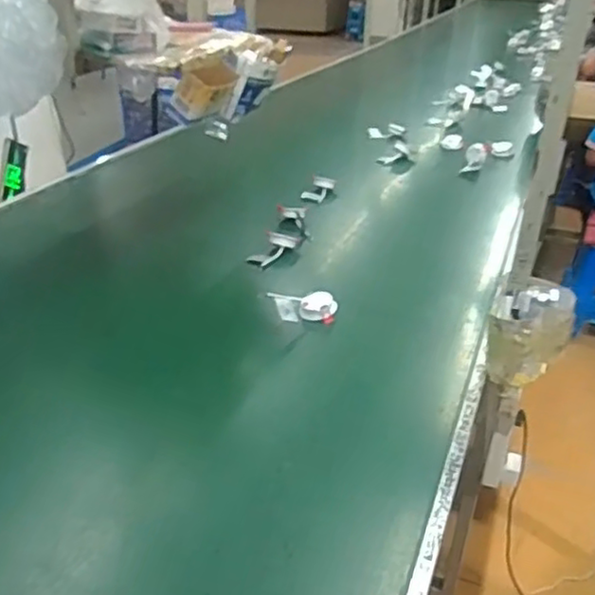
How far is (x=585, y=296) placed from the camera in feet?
8.366

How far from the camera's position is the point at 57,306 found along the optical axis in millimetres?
1566

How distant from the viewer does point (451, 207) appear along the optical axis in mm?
2362

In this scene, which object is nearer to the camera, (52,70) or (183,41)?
(52,70)

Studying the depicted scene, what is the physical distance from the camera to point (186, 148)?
2.464m

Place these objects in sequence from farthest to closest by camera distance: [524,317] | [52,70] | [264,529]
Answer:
[52,70] > [524,317] > [264,529]

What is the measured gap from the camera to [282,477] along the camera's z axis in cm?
95.9

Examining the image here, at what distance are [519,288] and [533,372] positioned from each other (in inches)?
5.56

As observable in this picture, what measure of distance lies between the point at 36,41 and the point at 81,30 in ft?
0.389

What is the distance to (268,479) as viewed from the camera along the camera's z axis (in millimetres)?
953

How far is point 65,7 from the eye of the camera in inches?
50.34

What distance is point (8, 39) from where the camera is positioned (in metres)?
1.245

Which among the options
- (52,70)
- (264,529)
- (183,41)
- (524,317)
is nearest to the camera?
(264,529)

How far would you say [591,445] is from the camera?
1988mm

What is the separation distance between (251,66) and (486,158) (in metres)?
0.969

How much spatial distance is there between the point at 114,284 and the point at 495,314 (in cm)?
97.3

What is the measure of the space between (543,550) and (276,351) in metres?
0.926

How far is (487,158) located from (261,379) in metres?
1.350

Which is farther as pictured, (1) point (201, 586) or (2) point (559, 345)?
(2) point (559, 345)

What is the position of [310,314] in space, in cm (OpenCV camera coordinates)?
(2.5, 3.6, 126.5)

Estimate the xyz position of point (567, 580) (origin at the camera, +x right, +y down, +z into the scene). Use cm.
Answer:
(66.2, 69.2, 153.8)

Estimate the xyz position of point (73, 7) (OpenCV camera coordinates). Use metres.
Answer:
(-0.410, -0.523, 1.289)
